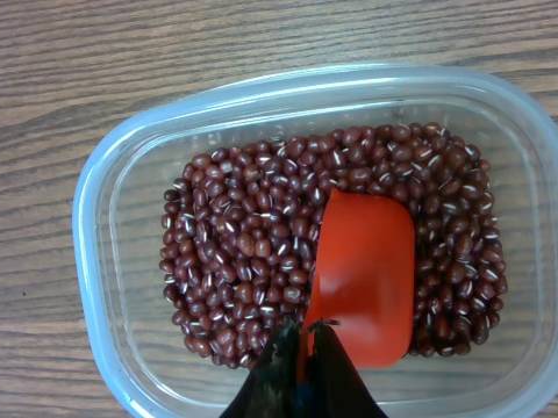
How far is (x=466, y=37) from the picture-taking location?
0.17 m

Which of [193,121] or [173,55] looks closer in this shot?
[193,121]

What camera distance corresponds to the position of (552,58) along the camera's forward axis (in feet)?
0.52

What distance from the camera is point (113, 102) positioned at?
0.21m

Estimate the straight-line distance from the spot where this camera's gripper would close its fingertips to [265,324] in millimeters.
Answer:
49

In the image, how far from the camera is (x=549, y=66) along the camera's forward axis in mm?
159

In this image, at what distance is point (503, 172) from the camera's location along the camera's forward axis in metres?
0.16

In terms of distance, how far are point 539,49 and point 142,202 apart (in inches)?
8.14

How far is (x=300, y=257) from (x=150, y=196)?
0.333 ft

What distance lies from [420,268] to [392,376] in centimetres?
8.3

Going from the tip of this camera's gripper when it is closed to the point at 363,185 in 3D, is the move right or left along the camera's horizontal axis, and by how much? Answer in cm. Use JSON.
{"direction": "right", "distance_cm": 2.2}

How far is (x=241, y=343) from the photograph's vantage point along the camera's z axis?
0.469 ft

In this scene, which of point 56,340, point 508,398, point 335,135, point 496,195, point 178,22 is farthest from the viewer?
point 56,340

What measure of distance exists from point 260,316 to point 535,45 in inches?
6.64

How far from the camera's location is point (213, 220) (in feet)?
0.49

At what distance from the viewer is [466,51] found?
0.17 m

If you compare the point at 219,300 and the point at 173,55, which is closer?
the point at 219,300

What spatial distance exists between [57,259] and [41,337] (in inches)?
1.87

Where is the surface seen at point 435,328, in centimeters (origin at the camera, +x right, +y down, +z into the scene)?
(5.8, 4.4, 13.4)

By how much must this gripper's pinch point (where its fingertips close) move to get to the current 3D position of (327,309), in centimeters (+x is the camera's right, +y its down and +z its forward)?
(0.6, -0.4, 1.8)

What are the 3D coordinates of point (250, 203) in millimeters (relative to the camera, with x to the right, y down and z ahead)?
(-10, -2, 143)

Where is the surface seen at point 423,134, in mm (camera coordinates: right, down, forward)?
(54, -28, 136)

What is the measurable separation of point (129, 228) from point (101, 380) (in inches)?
3.55

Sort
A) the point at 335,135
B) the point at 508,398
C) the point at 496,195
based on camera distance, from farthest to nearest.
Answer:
the point at 496,195 > the point at 335,135 > the point at 508,398

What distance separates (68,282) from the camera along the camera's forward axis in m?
0.22

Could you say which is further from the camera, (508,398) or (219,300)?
(219,300)

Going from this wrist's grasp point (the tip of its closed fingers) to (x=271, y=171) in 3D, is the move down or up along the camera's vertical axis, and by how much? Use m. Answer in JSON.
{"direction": "up", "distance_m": 0.048}
